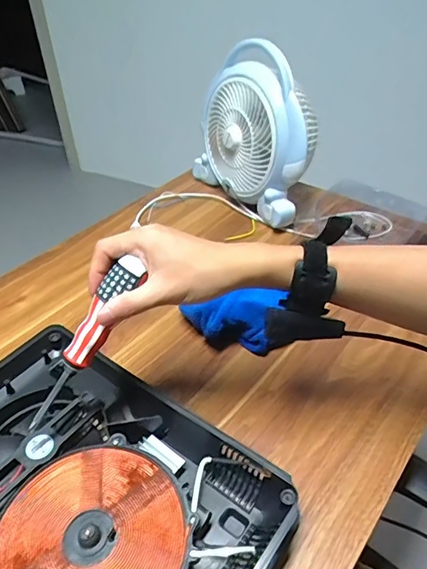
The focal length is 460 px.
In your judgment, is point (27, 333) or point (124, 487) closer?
point (124, 487)

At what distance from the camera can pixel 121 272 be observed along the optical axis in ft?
1.291

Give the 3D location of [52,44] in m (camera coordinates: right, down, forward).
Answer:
(-0.859, -1.279, 2.437)

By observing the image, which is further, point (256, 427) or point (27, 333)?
point (27, 333)

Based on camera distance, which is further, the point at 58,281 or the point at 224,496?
the point at 58,281

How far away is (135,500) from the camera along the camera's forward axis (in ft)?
1.269

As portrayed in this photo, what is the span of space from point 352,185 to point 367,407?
1.439ft

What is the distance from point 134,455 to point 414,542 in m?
0.450

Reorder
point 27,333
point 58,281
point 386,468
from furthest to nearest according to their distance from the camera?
point 58,281 > point 27,333 > point 386,468

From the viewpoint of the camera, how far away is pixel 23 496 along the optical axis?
39.2cm

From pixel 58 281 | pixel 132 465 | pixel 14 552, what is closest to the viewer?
pixel 14 552

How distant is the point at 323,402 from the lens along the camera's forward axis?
51.7 centimetres

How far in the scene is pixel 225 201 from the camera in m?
0.863

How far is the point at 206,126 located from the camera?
89.2 cm

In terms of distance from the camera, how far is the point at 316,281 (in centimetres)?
39.0

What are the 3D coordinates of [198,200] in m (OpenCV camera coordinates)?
(-0.029, -0.162, 0.885)

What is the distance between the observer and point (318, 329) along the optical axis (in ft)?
1.386

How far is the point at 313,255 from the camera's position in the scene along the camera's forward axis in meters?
0.390

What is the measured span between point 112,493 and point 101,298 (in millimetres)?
167

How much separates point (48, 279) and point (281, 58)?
0.501 meters

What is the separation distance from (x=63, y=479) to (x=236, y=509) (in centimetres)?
15.6

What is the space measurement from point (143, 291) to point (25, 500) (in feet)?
0.673

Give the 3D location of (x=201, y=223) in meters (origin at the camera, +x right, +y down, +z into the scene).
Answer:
(-0.023, -0.116, 0.876)
